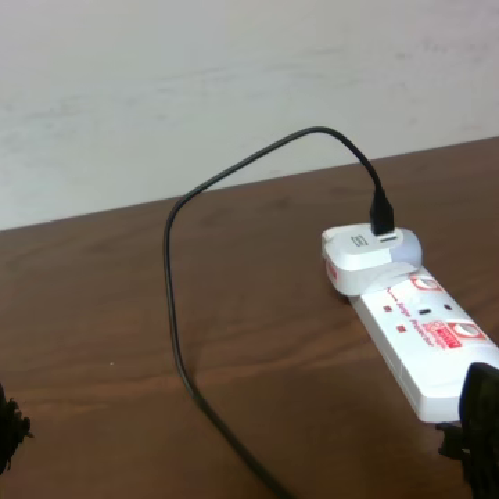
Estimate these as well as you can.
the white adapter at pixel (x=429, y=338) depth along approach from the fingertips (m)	0.174
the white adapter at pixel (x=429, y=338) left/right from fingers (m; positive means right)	0.135
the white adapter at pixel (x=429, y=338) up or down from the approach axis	down
